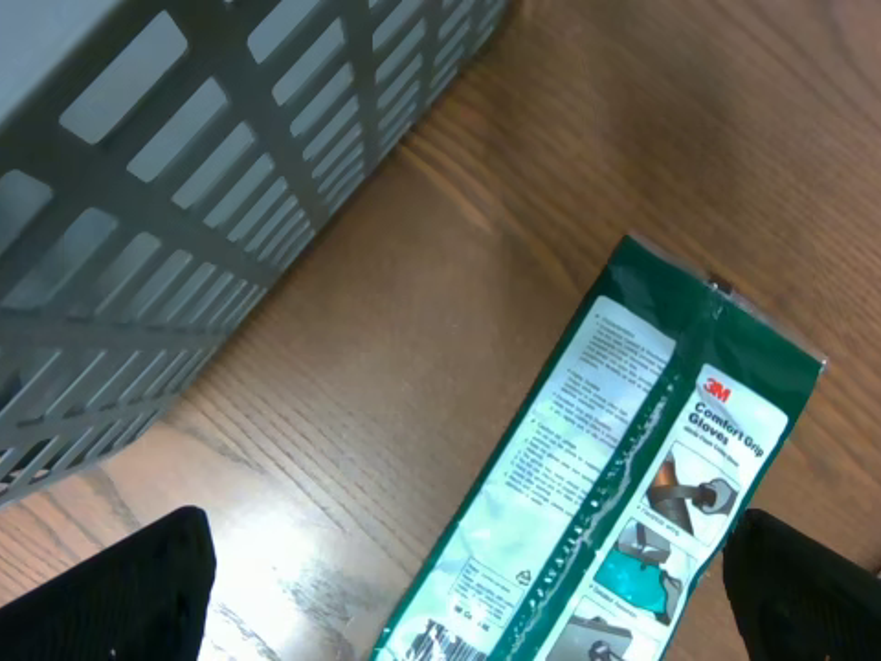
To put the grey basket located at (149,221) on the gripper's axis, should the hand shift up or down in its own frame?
up
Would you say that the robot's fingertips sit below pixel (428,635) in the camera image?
no
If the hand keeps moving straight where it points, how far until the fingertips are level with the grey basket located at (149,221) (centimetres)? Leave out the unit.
6.7
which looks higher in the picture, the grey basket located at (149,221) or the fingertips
the grey basket located at (149,221)
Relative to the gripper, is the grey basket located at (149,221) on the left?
yes
